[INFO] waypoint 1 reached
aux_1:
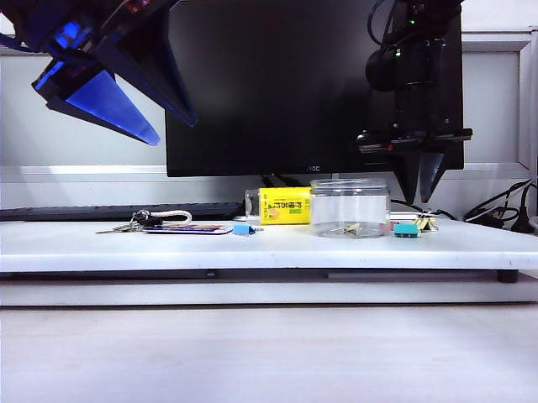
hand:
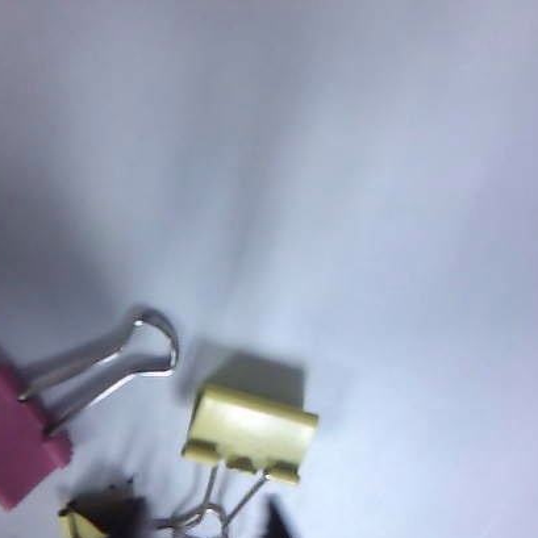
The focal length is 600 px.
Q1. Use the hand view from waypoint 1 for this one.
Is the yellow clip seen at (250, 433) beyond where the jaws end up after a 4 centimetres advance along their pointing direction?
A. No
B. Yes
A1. A

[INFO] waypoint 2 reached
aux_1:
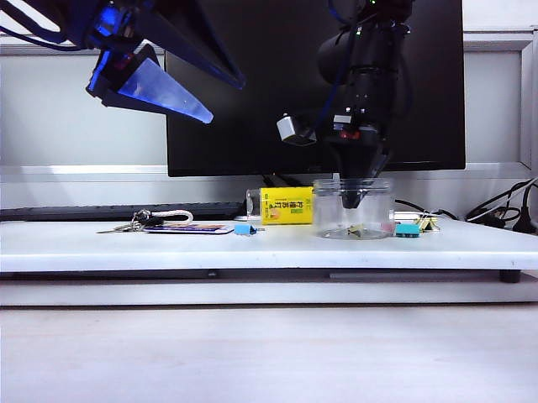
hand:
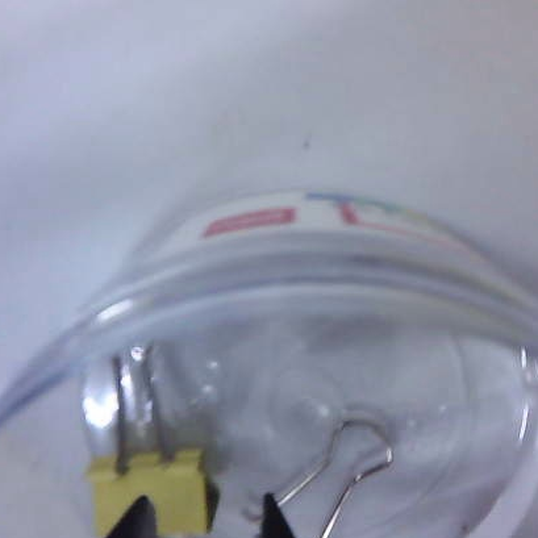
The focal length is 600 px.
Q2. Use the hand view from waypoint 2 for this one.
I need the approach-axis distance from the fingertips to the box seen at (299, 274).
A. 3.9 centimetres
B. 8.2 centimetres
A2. A

